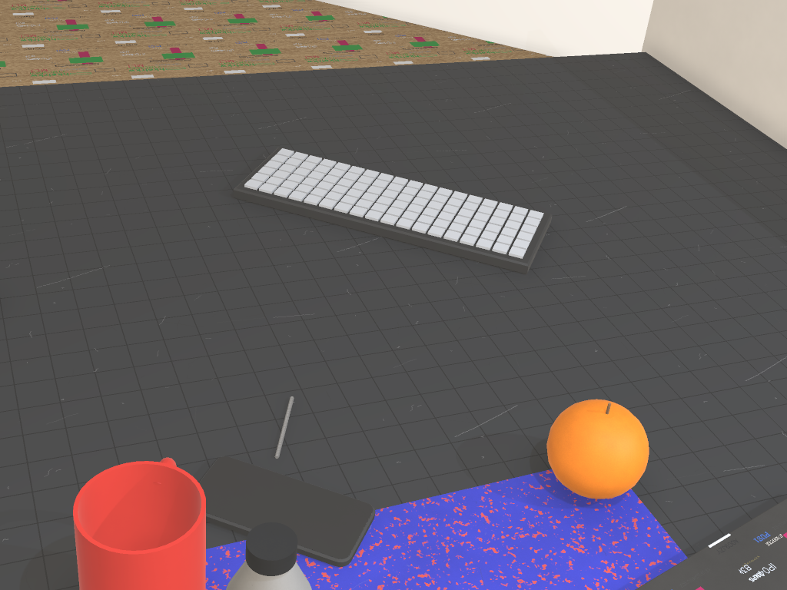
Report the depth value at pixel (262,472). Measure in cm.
Approx. 88.4 centimeters.

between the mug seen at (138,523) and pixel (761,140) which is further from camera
Pixel (761,140).

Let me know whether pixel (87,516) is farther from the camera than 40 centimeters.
Yes.

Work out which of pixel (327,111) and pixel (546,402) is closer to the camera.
Pixel (546,402).

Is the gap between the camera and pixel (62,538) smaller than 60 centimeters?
No.

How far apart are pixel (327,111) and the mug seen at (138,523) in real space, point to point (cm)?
Approx. 85.5 centimeters.

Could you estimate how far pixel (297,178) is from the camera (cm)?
Approx. 129.8 centimeters.

